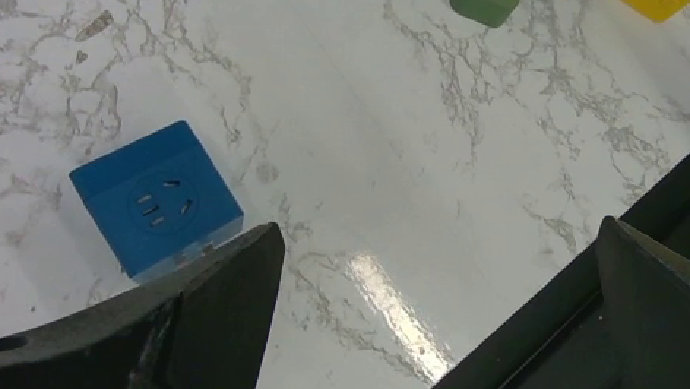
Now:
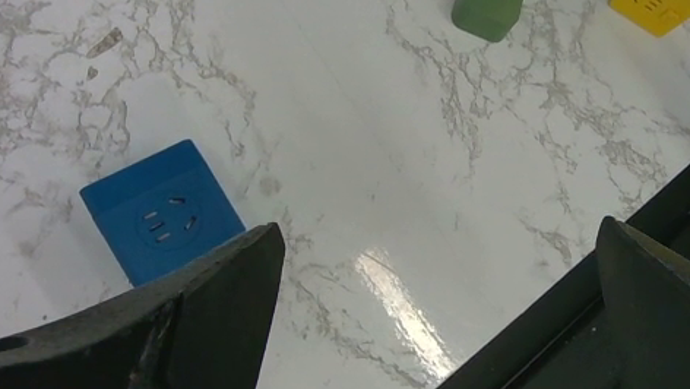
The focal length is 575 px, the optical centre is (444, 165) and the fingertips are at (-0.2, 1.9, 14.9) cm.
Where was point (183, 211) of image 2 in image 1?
[178, 194]
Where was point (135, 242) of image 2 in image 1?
[127, 226]
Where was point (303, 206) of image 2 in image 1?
[301, 193]
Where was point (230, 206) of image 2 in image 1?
[227, 190]
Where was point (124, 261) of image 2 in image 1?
[117, 246]
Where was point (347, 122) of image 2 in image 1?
[345, 107]
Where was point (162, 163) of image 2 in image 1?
[156, 144]
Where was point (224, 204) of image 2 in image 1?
[221, 187]
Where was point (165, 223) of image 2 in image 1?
[160, 206]
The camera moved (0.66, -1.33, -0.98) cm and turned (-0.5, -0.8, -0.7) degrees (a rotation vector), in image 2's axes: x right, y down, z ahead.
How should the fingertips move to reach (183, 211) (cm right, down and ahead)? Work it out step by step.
Match in image 1: (178, 194)
Lens distortion: small
With the camera's turn undone = (178, 194) rotated by (0.5, 0.8, 0.7) degrees = (187, 186)
Parallax in y = 186 - 211 = -25 px
Pixels from centre = 186 - 165 = 21 px
Depth = (focal length * move down - pixels from centre * move ahead) / parallax = (575 * (-1.33) - 21 * (-0.98)) / (-25) = (-764.75 - (-20.58)) / (-25) = -744.17 / (-25) = 29.8 cm
Right of the camera = (x - centre x) * depth / focal length = (183 - 444) * 29.8 / 575 = -13.5 cm
Down from the camera = (y - centre y) * depth / focal length = (211 - 165) * 29.8 / 575 = 2.4 cm
From the fingertips = (right, down, depth) - fingertips = (-13.5, 2.4, 29.8) - (-0.2, 1.9, 14.9) = (-13.3, 0.5, 14.9) cm
If I closed now, would that point be between the fingertips? no
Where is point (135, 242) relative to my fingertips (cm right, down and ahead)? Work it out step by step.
Match in image 1: (127, 226)
Lens distortion: small
With the camera's turn undone = (127, 226) rotated by (0.5, 0.8, 0.7) degrees = (137, 217)
Parallax in y = 217 - 242 = -25 px
Pixels from centre = 217 - 165 = 52 px
Depth = (focal length * move down - pixels from centre * move ahead) / parallax = (575 * (-1.33) - 52 * (-0.98)) / (-25) = (-764.75 - (-50.96)) / (-25) = -713.79 / (-25) = 28.6 cm
Right of the camera = (x - centre x) * depth / focal length = (135 - 444) * 28.6 / 575 = -15.4 cm
Down from the camera = (y - centre y) * depth / focal length = (242 - 165) * 28.6 / 575 = 3.8 cm
From the fingertips = (right, down, depth) - fingertips = (-15.4, 3.8, 28.6) - (-0.2, 1.9, 14.9) = (-15.2, 1.9, 13.7) cm
If I closed now, would that point be between the fingertips? no
